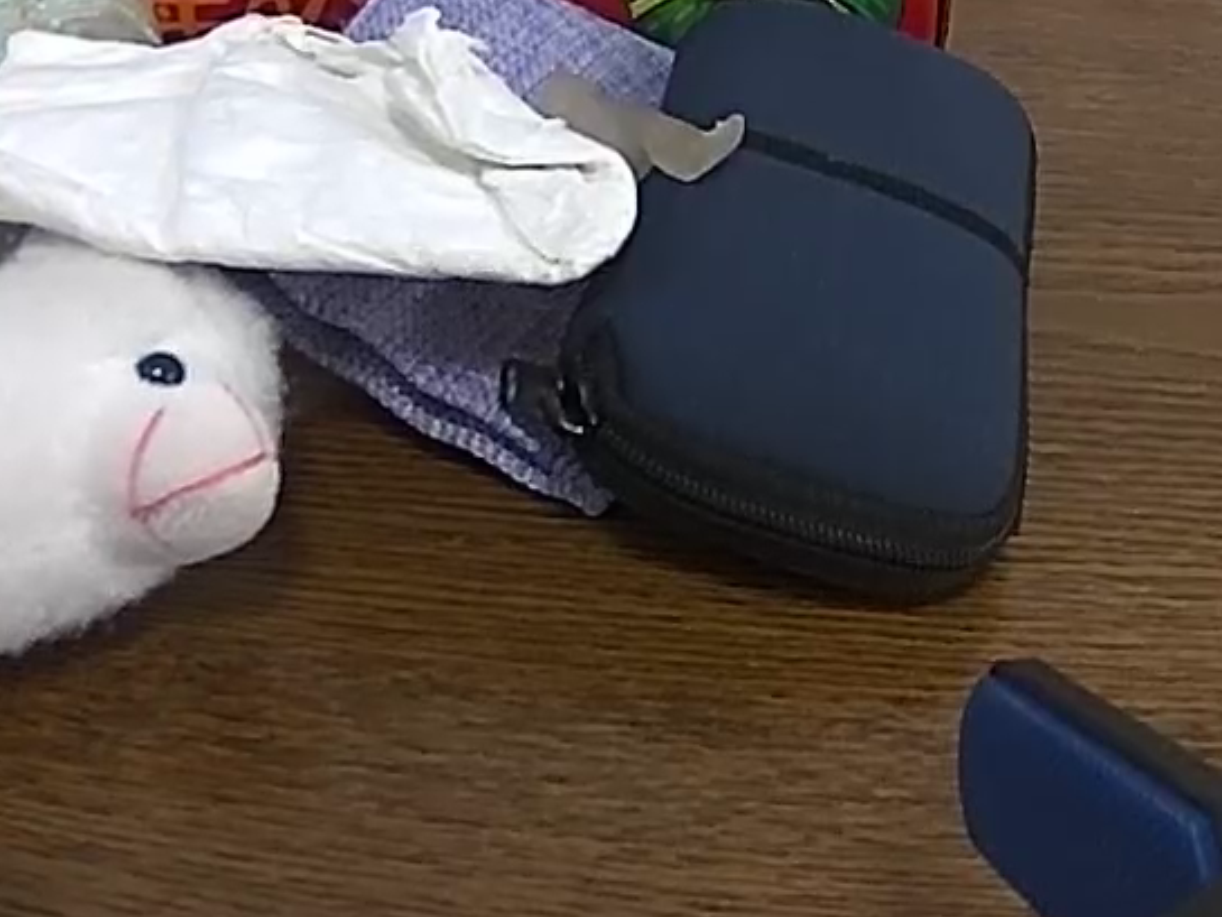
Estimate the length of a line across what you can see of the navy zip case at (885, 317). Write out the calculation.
True size ≈ 6.6 cm
Opposite edges: (637, 225), (1026, 370)
Apparent size = sqrt((1026 - 637)^2 + (370 - 225)^2) = 415 px
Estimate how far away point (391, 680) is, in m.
0.233
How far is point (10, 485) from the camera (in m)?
0.216
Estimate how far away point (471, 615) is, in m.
0.244
